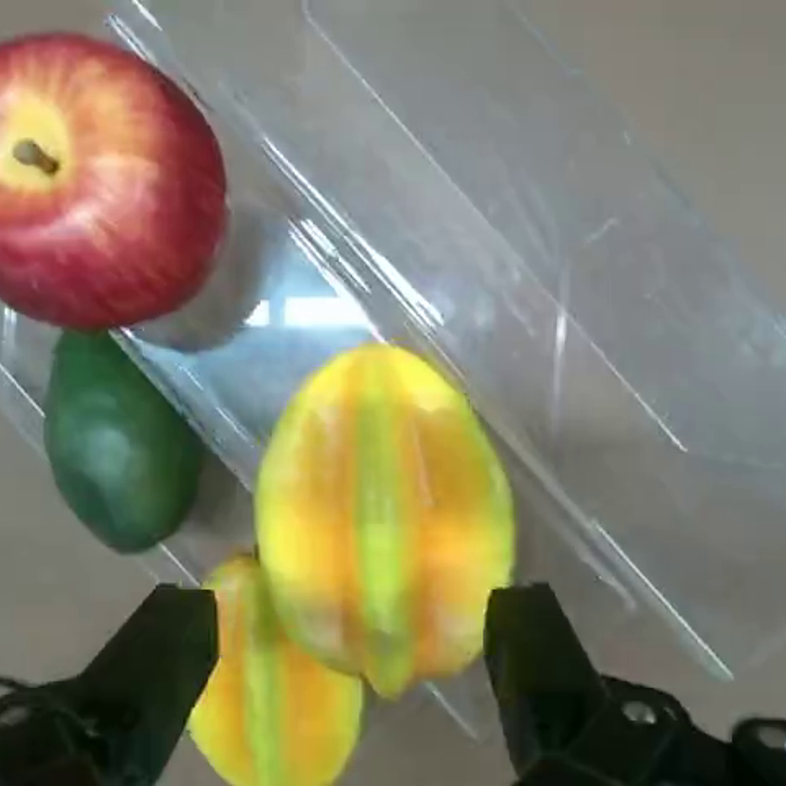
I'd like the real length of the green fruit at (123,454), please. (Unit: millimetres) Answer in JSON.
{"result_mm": 75}
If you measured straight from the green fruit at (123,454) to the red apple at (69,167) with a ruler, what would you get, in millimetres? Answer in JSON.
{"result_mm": 114}
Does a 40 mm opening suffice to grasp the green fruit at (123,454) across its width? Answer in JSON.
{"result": false}
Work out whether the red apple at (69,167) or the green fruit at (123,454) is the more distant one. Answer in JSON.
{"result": "green fruit"}
